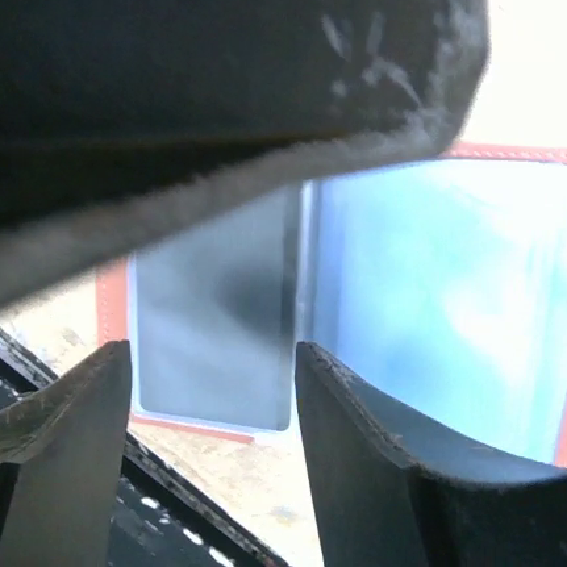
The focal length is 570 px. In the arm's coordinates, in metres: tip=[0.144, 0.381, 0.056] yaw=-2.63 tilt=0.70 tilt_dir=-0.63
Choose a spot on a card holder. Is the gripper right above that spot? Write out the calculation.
Card holder: pixel (442, 265)
Where the gripper would land: (251, 319)
Error right in the image ≈ 0.057 m
Error up in the image ≈ 0.021 m
Image right, in the arm's axes = (cos(yaw), sin(yaw)) = (cos(-2.63), sin(-2.63)) = (-0.872, -0.490)
Image up, in the arm's axes = (-sin(yaw), cos(yaw)) = (0.490, -0.872)
Move = error right × image right + error up × image up = 0.057 × (-0.872, -0.490) + 0.021 × (0.490, -0.872) = (-0.039, -0.046) m
New position = tip + move = (0.144, 0.381) + (-0.039, -0.046) = (0.105, 0.335) m
Length of the move = √((-0.039)² + (-0.046)²) = 0.060 m
Lined up (within 0.02 m)? 0.060 ≥ 0.02, so no
